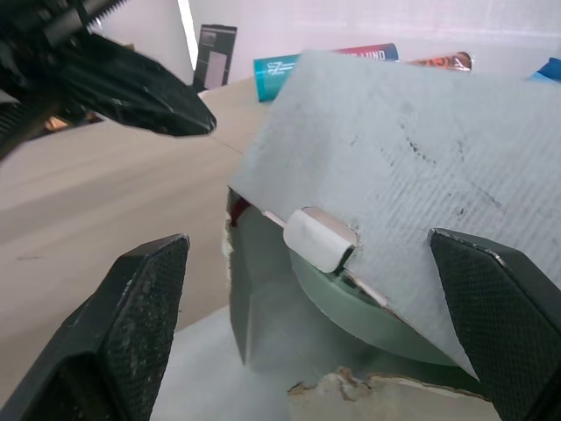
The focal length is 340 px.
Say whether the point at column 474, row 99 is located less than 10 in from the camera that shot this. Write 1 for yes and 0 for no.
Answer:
1
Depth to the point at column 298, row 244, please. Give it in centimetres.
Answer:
12.1
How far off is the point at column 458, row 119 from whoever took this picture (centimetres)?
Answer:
11.3
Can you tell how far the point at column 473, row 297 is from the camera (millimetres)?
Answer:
78
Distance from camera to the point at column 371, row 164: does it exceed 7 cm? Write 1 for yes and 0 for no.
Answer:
1
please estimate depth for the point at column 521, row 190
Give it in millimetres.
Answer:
96
